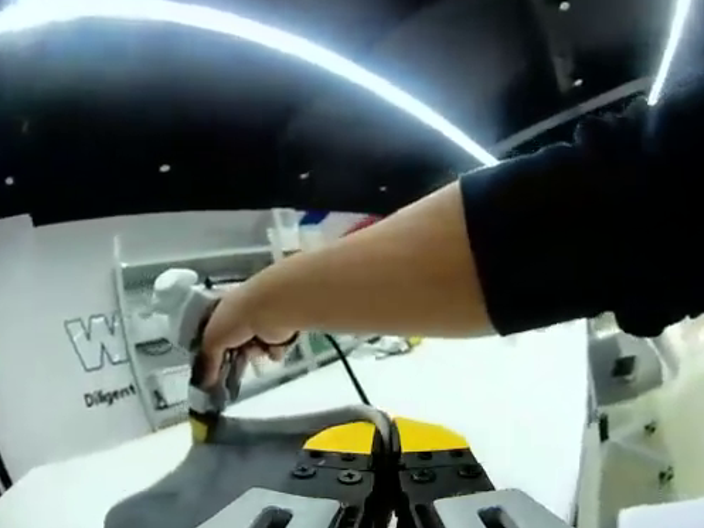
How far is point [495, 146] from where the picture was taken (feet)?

14.5 feet

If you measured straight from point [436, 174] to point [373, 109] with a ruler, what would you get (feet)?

7.5 feet

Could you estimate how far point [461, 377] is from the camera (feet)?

1.8 feet

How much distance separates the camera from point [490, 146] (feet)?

14.5 feet

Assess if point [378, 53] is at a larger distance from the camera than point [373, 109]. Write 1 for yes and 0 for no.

0

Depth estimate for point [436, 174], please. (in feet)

15.9 feet

